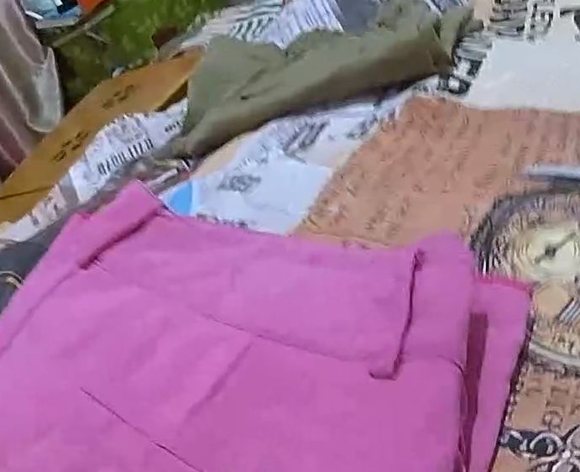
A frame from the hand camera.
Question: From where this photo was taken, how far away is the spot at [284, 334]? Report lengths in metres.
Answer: 0.172 m

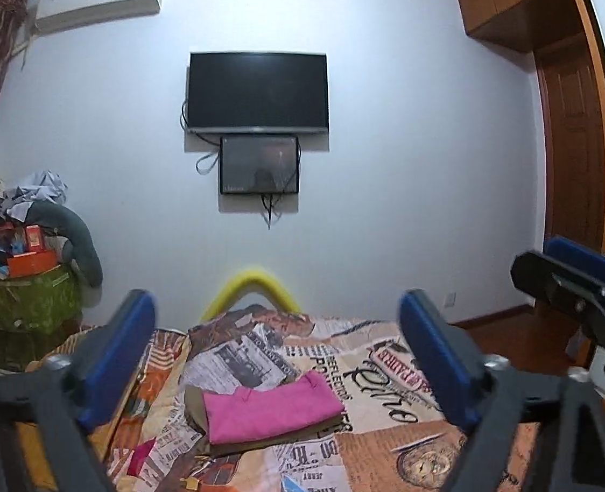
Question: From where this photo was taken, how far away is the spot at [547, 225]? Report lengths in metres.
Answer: 1.991 m

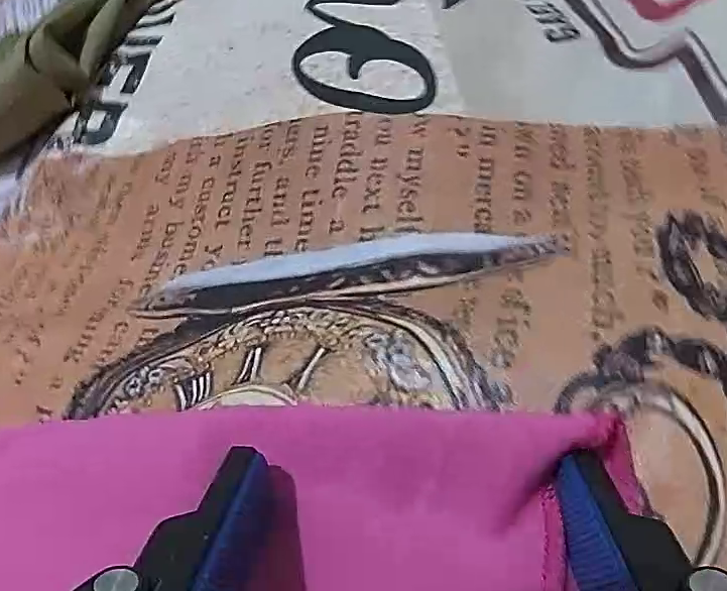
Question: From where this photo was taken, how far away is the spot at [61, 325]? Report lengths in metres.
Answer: 0.196 m

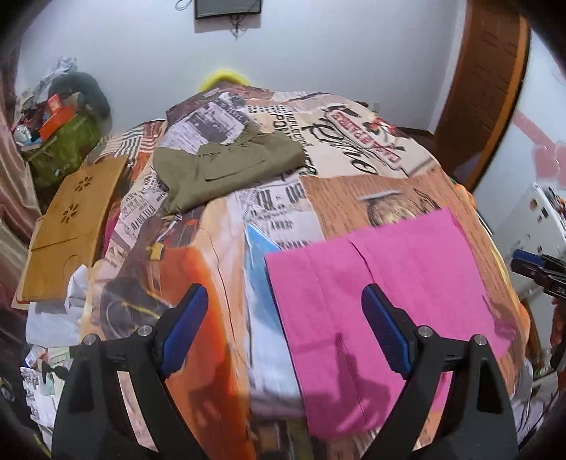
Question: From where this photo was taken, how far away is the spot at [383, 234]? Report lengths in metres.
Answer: 0.273 m

